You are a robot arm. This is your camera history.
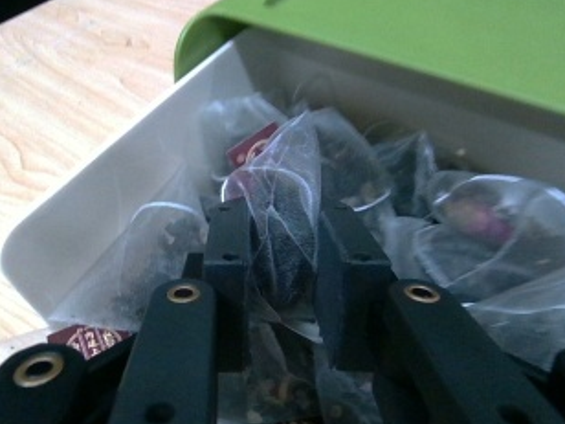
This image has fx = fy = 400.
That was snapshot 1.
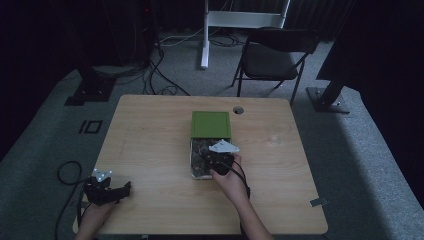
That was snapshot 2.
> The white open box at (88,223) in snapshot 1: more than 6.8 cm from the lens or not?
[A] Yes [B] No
[A] Yes
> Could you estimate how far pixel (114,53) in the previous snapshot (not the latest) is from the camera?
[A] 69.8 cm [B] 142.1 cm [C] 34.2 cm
[C] 34.2 cm
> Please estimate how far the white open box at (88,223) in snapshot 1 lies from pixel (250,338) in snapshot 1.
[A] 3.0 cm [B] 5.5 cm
[B] 5.5 cm
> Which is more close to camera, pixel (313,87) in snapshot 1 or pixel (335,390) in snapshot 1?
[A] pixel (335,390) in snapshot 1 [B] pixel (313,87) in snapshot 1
[A] pixel (335,390) in snapshot 1
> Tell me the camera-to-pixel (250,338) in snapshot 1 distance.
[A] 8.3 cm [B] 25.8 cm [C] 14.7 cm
[A] 8.3 cm
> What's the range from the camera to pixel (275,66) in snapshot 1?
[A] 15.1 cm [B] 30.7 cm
[A] 15.1 cm
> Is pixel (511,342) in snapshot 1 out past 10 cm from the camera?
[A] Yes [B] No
[B] No
